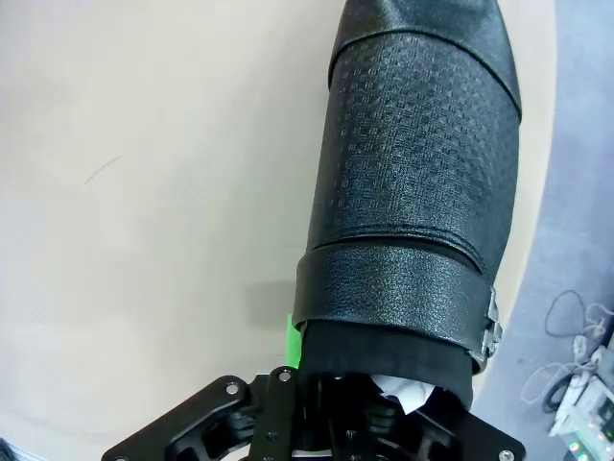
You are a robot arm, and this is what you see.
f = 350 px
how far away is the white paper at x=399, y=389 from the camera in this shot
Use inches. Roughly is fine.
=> Roughly 3 in.
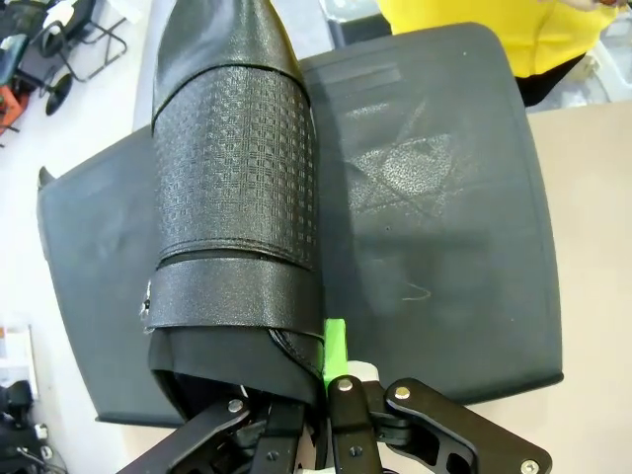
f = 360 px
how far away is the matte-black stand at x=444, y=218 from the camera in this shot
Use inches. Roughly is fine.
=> Roughly 8 in.
